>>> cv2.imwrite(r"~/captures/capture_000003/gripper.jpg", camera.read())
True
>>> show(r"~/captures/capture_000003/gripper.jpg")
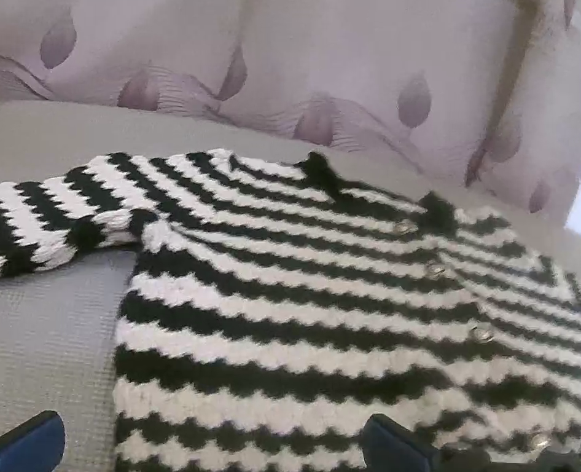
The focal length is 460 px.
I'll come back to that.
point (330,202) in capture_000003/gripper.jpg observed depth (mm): 430
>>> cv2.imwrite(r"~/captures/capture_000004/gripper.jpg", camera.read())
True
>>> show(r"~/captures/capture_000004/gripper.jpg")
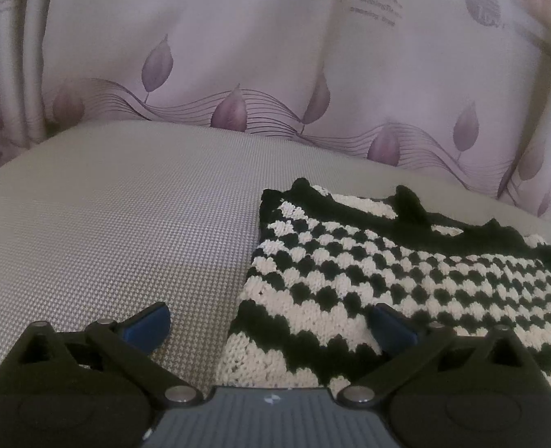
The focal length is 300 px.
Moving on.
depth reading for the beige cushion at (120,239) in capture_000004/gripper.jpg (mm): 196
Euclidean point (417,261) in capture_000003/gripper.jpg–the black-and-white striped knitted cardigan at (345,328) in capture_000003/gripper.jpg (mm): 137
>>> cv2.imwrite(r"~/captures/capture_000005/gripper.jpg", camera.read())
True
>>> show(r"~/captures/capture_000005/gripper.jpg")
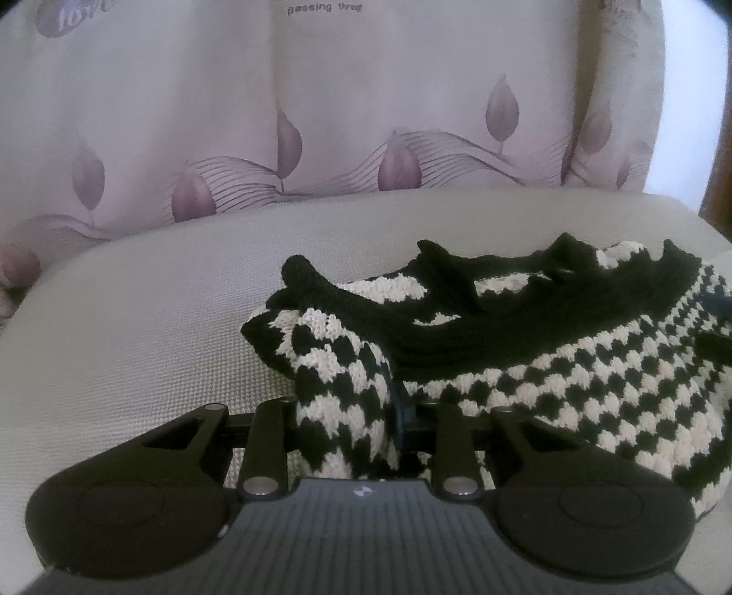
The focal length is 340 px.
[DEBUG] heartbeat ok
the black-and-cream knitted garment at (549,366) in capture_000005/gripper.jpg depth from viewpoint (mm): 141
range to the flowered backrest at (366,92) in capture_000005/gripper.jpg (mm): 304
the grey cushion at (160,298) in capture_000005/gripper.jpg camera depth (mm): 251
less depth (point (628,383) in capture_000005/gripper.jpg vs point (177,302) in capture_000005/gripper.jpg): point (628,383) in capture_000005/gripper.jpg
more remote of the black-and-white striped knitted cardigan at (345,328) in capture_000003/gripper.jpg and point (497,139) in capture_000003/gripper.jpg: point (497,139) in capture_000003/gripper.jpg
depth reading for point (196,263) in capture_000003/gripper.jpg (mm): 258
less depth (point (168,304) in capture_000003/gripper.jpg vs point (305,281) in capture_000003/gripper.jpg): point (168,304) in capture_000003/gripper.jpg
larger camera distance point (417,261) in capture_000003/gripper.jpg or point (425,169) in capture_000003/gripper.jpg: point (425,169) in capture_000003/gripper.jpg
